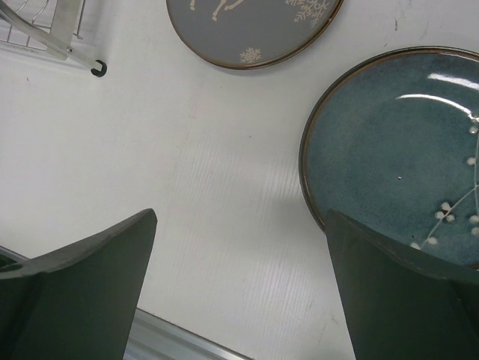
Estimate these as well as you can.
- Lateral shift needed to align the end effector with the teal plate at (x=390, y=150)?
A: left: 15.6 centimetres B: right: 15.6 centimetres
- B
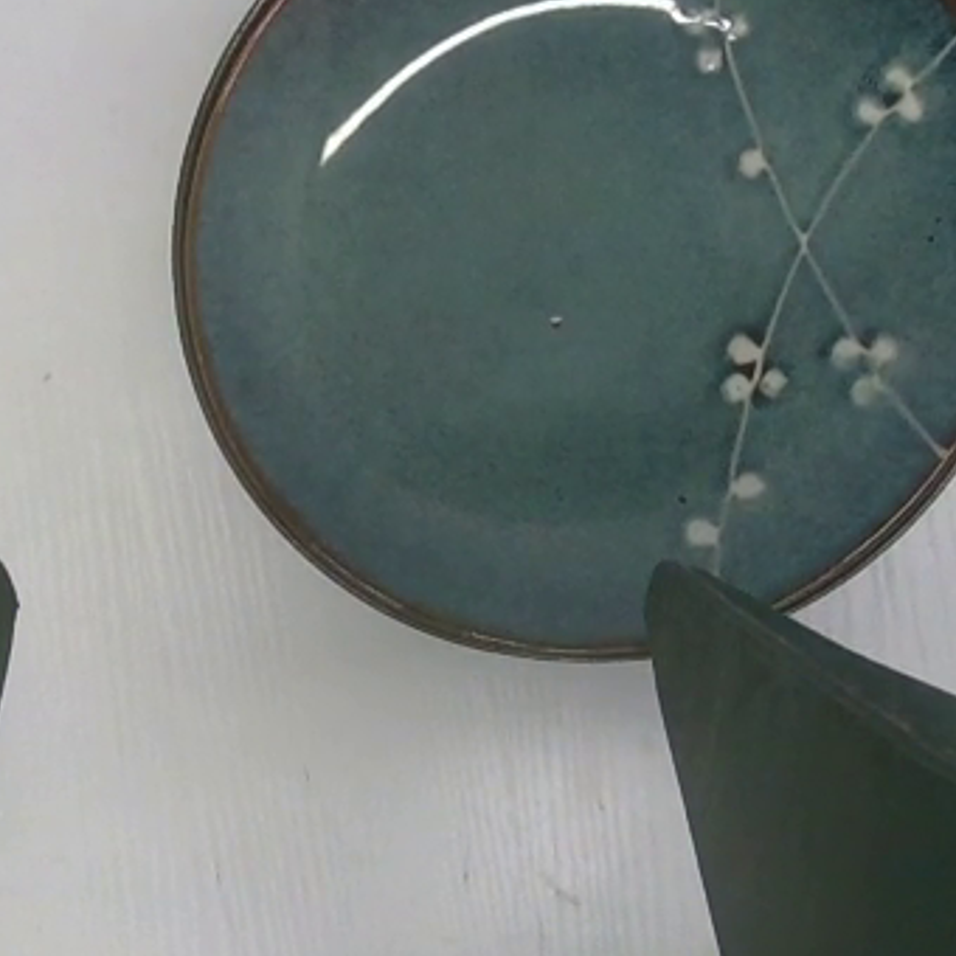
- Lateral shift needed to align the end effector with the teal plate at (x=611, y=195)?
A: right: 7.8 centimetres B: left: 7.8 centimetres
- A
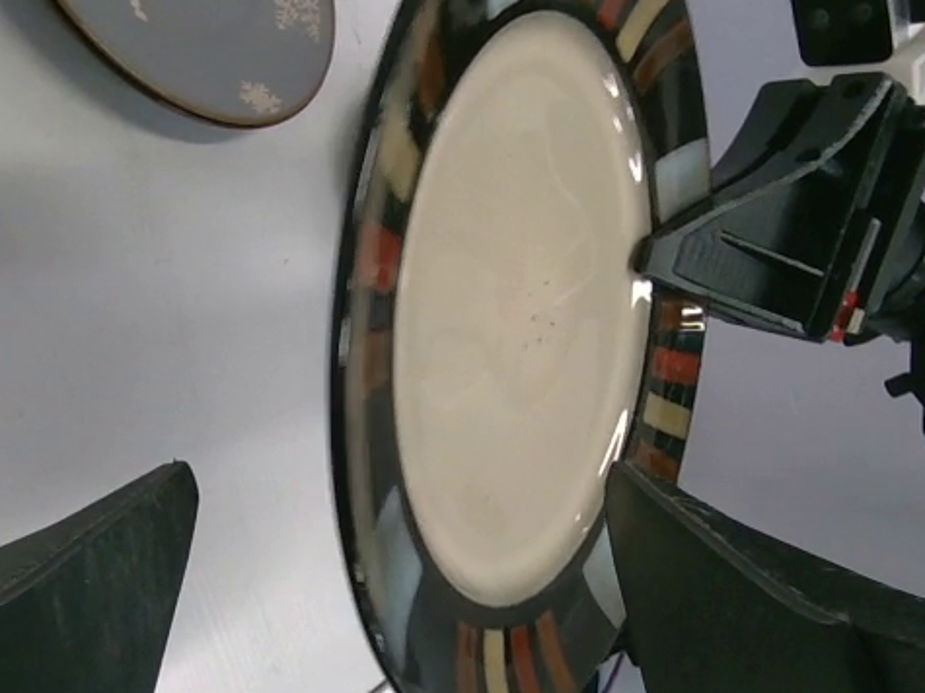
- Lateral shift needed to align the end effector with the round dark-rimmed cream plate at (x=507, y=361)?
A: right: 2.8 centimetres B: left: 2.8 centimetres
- A
